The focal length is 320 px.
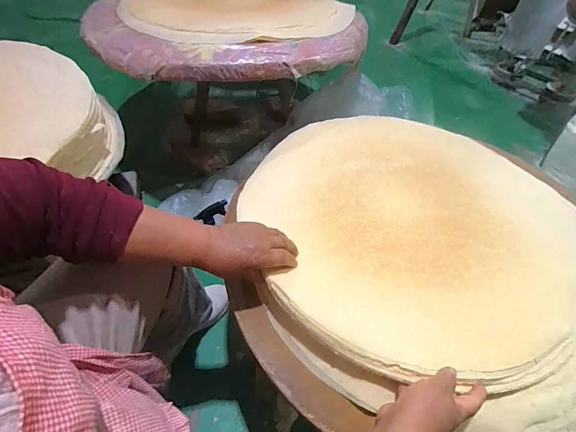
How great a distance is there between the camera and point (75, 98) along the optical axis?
0.625 m

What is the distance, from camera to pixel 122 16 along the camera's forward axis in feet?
2.904

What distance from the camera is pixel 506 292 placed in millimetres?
488

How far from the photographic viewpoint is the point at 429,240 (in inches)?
21.66

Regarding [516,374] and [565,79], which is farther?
[565,79]

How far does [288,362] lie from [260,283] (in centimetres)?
11.8

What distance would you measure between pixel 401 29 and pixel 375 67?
0.281 m

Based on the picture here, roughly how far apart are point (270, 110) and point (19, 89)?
3.019 feet

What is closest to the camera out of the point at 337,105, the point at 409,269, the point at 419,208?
the point at 409,269

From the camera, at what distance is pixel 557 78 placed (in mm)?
1539

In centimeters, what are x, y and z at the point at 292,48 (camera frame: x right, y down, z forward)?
(1.1, -40.0, 77.6)

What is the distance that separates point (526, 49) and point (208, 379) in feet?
6.378

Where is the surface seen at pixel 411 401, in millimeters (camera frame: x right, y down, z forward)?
(125, 187, 324)

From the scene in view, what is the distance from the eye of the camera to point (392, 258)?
20.68 inches

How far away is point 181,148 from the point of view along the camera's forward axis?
120.8 cm

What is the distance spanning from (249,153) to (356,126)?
452 millimetres

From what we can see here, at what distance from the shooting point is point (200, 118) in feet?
4.507

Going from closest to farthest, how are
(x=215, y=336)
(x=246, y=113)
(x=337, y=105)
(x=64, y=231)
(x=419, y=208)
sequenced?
(x=64, y=231)
(x=419, y=208)
(x=215, y=336)
(x=337, y=105)
(x=246, y=113)

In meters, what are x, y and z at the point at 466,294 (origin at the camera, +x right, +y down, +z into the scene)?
(0.274, 0.120, 0.487)

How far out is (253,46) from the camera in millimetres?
761

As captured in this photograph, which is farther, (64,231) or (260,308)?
(260,308)

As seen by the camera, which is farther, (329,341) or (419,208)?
(419,208)

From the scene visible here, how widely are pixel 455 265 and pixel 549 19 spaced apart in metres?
1.548
